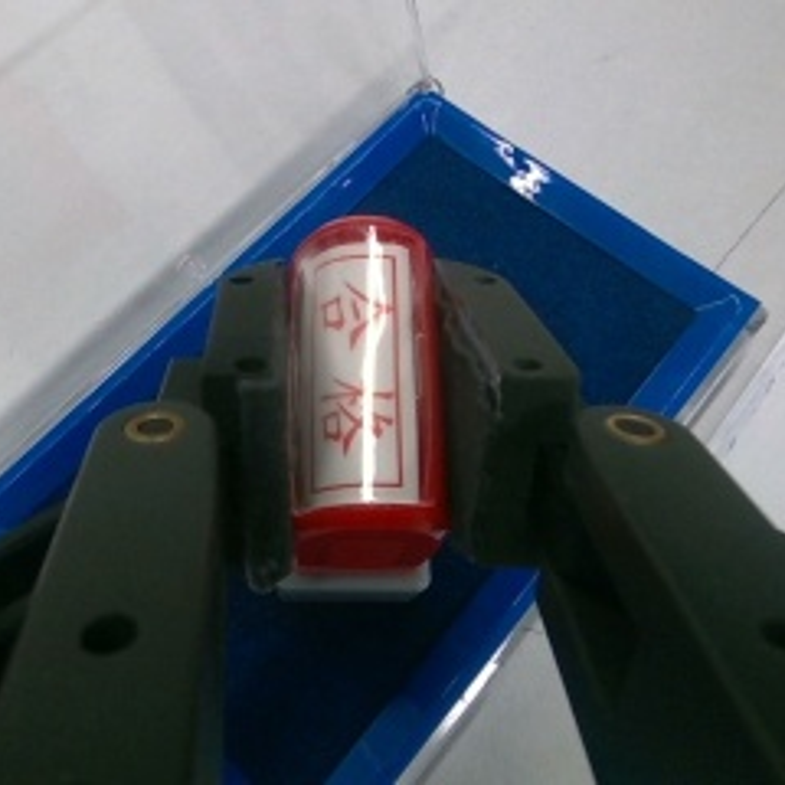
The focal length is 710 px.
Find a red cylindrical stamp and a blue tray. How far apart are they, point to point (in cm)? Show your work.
Red cylindrical stamp: at (361, 305), depth ≈ 10.3 cm
Blue tray: at (348, 678), depth ≈ 11.4 cm
Offset in the image plane ≈ 5.9 cm
Depth offset = 11.4 - 10.3 = 1.1 cm
Straight-line distance = √(offset in the image plane² + depth offset²) = √(5.9² + 1.1²) = 6.0 cm
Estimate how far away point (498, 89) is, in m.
0.18
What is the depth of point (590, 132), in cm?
17.2
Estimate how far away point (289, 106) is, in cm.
17.8
